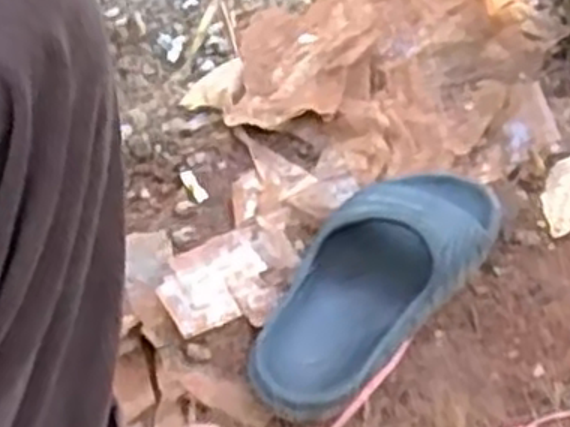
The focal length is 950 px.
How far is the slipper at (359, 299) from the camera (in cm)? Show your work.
Edge pixels: (480, 183), (264, 406)
Actual size across the line of sight ~ 25.0 cm
Apparent size = sqrt((480 - 264)**2 + (406 - 183)**2) = 310 px
Distance = focal length * actual size / apparent size = 950 * 25.0 / 310 = 76.6 cm
